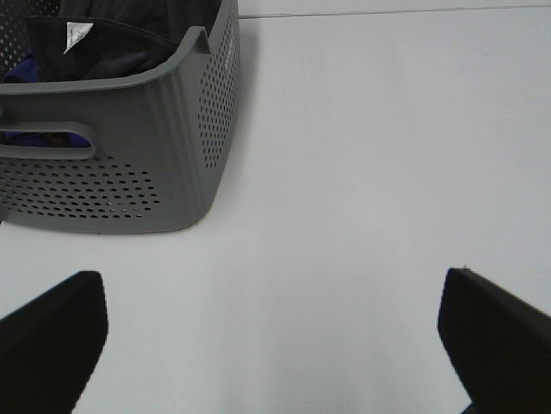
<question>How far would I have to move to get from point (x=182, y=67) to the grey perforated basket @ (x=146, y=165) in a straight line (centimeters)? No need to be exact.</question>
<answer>9</answer>
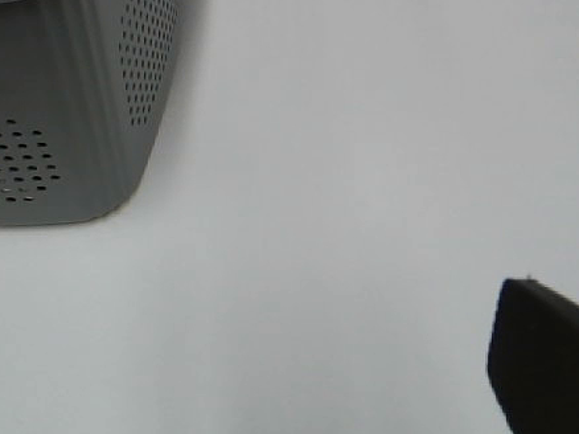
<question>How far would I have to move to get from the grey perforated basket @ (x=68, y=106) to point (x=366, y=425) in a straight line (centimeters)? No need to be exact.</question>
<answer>23</answer>
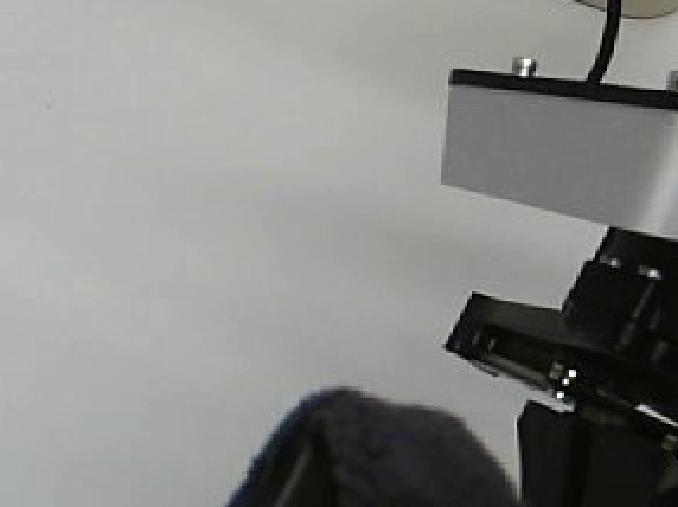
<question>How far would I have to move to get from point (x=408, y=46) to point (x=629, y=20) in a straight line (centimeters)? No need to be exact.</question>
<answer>12</answer>
